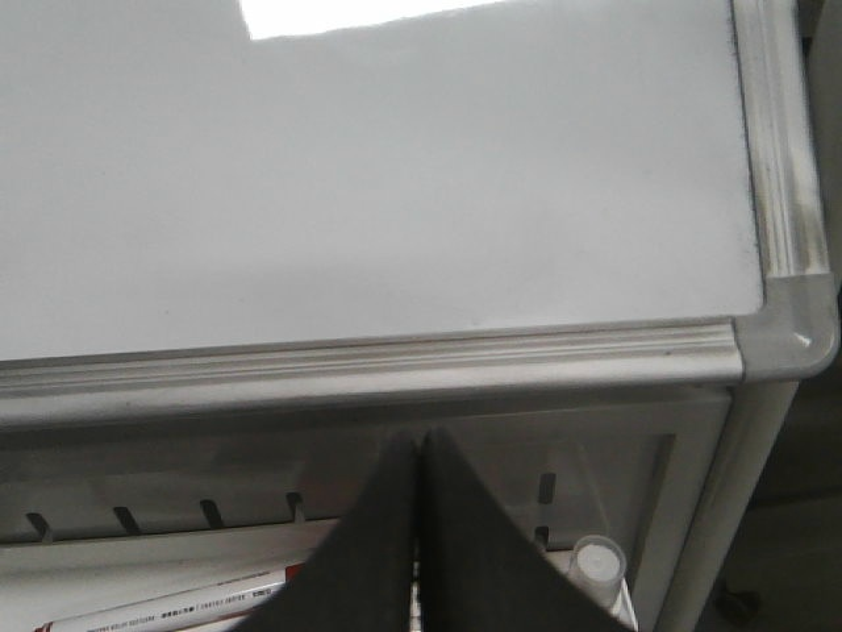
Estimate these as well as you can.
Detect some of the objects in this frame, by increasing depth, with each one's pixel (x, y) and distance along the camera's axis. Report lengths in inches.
- white cylindrical tube: [597, 568]; 8.5 in
- white cylindrical tube: [234, 597]; 11.9 in

